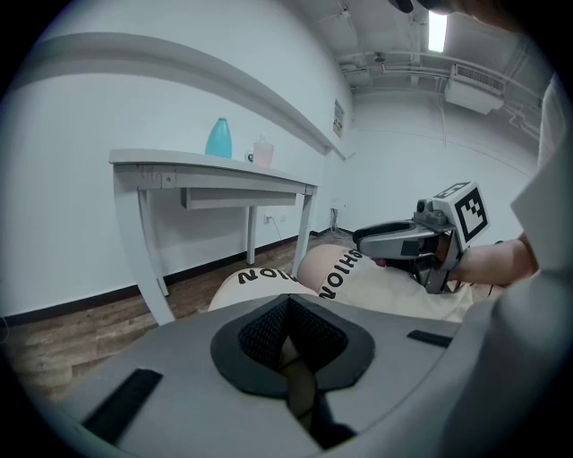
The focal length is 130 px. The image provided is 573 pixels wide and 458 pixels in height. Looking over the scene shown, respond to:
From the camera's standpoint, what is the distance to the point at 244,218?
3.728ft

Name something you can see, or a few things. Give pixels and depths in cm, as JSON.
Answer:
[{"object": "cup", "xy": [262, 152], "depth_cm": 44.9}]

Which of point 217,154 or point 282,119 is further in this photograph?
point 282,119

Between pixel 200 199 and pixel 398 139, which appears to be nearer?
pixel 200 199

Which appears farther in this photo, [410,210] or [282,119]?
[410,210]

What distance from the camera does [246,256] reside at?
128.0cm

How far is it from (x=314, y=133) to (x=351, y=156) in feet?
3.937

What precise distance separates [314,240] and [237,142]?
169.2cm

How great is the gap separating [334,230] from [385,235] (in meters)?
2.600

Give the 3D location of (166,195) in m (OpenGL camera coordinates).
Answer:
(-0.713, 0.203, -0.630)

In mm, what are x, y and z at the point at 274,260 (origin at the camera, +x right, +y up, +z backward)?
(-136, -318, -1349)

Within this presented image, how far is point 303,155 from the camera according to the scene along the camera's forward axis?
153.3 cm

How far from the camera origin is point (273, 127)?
3.514 ft

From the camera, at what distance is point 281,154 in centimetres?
125.6

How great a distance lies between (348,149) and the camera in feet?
7.428

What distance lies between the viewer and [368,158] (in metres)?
2.102

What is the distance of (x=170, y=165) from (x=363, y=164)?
9.117ft

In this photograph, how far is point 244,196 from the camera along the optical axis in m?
0.451
